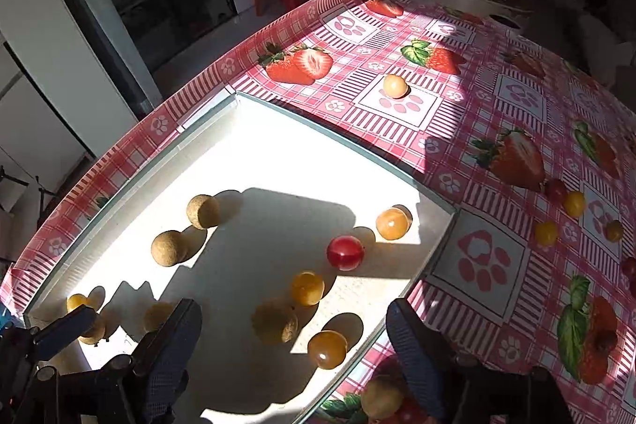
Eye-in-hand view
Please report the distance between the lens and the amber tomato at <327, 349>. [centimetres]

about 14 cm

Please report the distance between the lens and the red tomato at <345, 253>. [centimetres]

about 17 cm

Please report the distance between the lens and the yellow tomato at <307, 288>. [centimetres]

about 16 cm

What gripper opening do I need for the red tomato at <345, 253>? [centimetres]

about 2 cm

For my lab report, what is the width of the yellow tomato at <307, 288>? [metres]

about 0.02 m

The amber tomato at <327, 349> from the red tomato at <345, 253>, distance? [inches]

about 2 in

